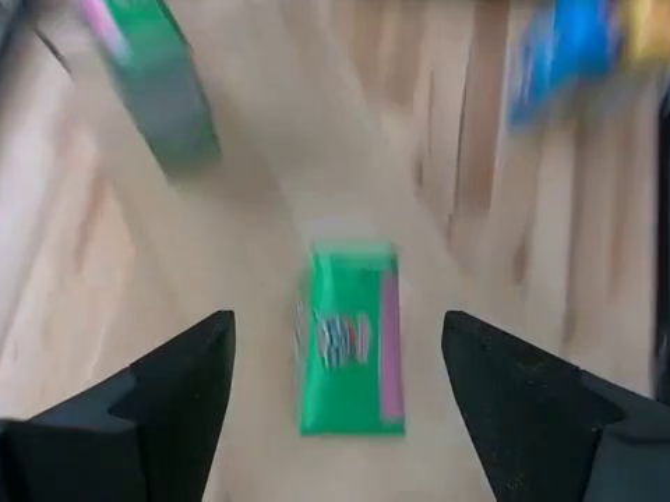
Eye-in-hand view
- Please compare point (42, 272) and point (451, 41) and say which is nearer to the camera.
- It's point (42, 272).
- how much further back is point (212, 240) compared to point (504, 469)
- By about 0.224 m.
- Estimate the camera's range to point (210, 435).
- 0.084 m.
- Between point (504, 469) and point (105, 236), what's the distance?
- They're about 0.449 m apart.
